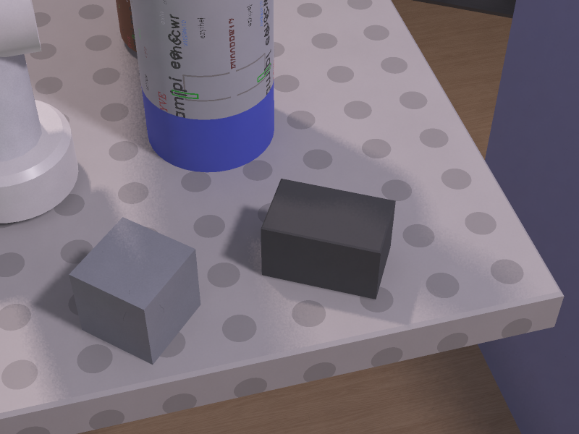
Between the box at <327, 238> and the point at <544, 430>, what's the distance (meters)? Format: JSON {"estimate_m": 1.041}
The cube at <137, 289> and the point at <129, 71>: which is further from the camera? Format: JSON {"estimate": "point at <129, 71>"}
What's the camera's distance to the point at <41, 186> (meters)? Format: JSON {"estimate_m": 0.544}
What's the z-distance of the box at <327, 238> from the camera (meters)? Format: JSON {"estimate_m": 0.500}
